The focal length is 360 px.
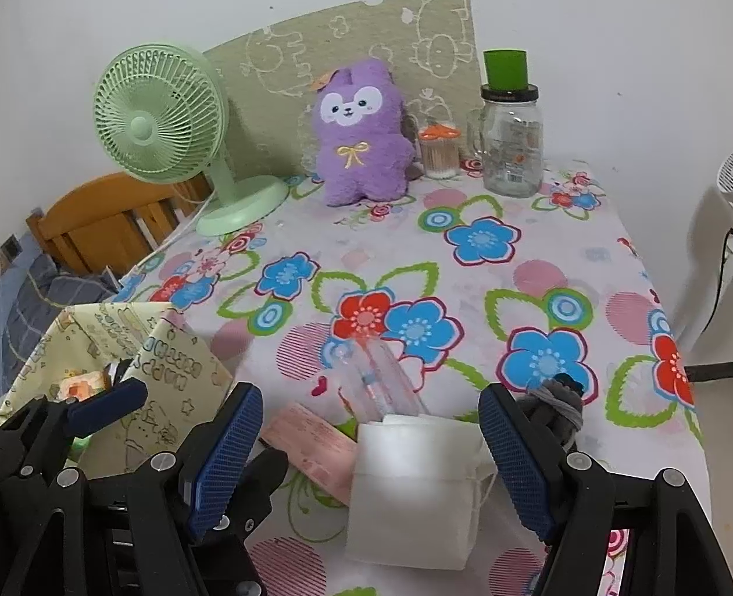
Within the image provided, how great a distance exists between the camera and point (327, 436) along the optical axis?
0.235 meters

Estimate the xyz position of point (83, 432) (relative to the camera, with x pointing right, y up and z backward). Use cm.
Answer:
(-14.2, -6.8, -12.9)

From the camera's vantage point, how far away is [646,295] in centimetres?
26.2

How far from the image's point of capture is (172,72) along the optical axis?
12.80 inches

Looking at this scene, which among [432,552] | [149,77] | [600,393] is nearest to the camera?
[432,552]

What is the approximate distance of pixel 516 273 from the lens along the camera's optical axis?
322 mm

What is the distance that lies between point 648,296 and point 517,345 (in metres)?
0.151

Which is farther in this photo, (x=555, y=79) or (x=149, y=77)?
(x=555, y=79)

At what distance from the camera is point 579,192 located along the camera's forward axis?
1.320 feet

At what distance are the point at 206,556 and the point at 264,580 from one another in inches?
5.27

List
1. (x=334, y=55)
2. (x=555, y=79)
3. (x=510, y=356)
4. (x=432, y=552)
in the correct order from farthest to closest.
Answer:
1. (x=334, y=55)
2. (x=555, y=79)
3. (x=510, y=356)
4. (x=432, y=552)

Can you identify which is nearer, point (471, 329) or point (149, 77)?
point (471, 329)

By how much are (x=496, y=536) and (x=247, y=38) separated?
0.700 meters

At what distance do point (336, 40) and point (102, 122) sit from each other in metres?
0.372

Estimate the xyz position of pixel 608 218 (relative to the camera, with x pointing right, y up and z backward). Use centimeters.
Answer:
(29.3, 9.6, -35.3)

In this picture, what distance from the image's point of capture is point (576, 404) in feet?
0.594

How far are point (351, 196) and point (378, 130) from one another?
3.89 inches

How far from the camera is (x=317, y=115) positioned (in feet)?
1.543

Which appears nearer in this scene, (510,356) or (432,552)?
(432,552)

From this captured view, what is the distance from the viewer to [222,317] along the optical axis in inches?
14.54

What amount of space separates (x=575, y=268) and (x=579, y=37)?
37.1 centimetres

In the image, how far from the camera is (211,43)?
46.9 centimetres

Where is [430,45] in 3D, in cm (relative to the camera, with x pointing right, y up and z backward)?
(9.4, 37.3, -42.7)
